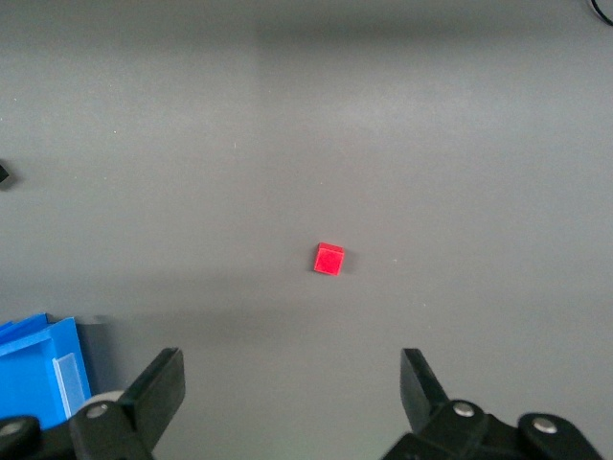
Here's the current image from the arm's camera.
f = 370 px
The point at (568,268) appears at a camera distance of 22.2 inches.
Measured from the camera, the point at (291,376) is 23.6 inches away.
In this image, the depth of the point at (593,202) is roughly 21.5 inches.
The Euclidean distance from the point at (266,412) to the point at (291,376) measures 3.1 inches.
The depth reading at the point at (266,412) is 24.1 inches.
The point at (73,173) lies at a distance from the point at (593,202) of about 30.7 inches.
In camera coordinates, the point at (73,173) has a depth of 21.7 inches.
